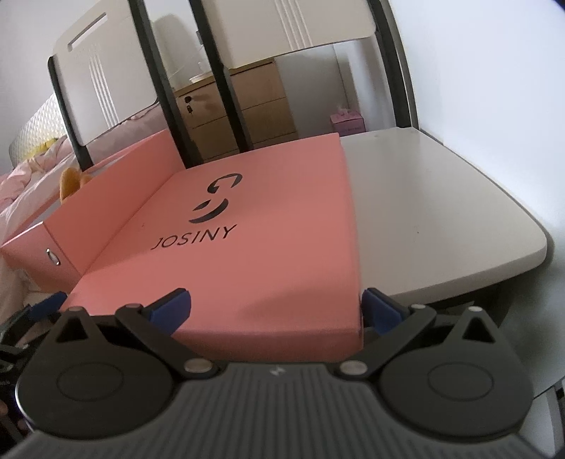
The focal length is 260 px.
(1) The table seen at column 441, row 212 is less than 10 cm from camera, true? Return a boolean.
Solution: false
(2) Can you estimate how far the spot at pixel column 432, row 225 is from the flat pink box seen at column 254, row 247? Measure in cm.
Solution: 15.7 cm
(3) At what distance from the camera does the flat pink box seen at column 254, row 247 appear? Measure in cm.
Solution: 17.6 cm
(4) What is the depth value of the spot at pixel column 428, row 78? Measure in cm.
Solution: 31.3 cm
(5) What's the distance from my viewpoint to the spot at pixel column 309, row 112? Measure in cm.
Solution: 129.5 cm
